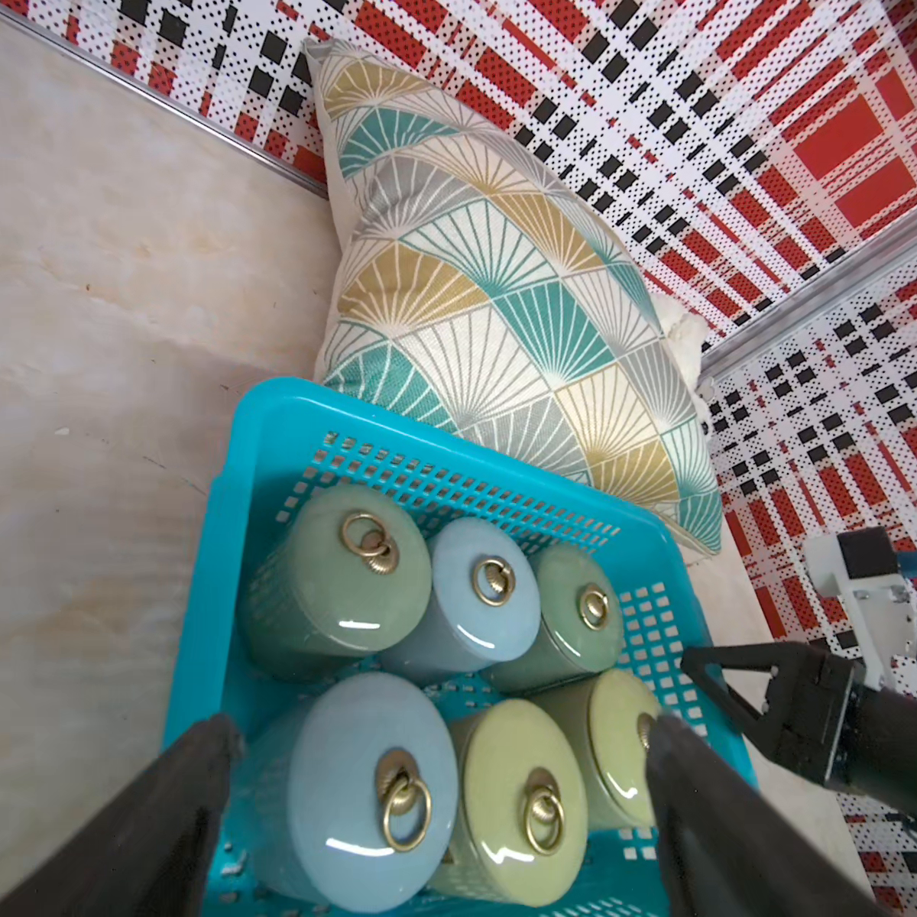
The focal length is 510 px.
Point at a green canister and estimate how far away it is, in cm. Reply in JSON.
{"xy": [337, 594], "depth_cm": 23.5}
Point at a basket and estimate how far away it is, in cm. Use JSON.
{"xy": [312, 437], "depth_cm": 26.8}
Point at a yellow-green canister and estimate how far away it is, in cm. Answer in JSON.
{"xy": [520, 832], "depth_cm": 23.2}
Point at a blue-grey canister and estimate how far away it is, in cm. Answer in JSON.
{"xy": [480, 622], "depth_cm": 27.7}
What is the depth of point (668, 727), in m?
0.088
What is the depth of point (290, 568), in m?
0.238
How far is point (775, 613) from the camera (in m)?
0.745
